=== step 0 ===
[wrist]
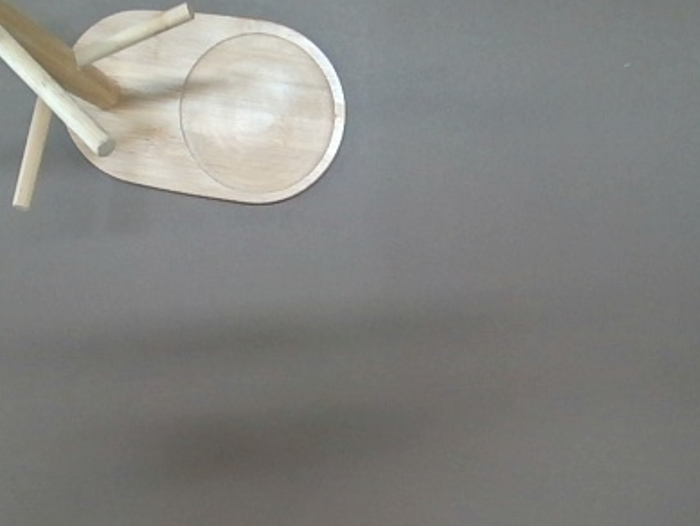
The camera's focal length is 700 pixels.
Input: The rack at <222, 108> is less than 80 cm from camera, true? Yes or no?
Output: yes
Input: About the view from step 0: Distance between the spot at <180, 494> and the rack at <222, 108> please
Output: ~32 cm
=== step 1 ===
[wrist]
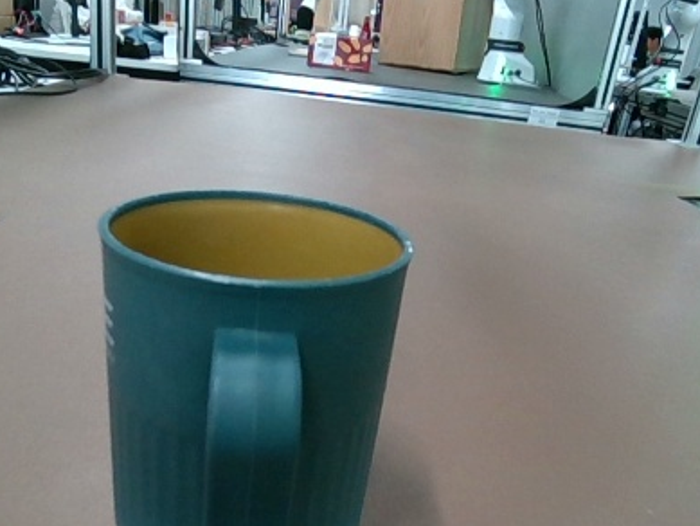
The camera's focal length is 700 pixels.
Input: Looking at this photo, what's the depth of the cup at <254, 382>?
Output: 14 cm or so.
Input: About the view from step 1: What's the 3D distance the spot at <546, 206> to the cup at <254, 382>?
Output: About 63 cm.
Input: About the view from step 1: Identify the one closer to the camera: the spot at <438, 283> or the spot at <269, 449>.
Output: The spot at <269, 449> is closest.
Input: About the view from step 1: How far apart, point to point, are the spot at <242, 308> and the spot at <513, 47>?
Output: Looks like 258 cm.
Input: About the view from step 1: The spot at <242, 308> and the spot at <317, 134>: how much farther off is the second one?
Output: Approximately 85 cm.
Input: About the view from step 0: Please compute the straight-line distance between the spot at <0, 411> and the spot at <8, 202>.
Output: 17 cm
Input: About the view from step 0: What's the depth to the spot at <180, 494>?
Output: Close to 58 cm.
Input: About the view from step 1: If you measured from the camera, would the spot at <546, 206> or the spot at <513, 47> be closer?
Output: Pretty sure it's the spot at <546, 206>.
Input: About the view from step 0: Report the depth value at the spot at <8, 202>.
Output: Estimated at 54 cm.
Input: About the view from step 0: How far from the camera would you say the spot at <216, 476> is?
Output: Looks like 58 cm.
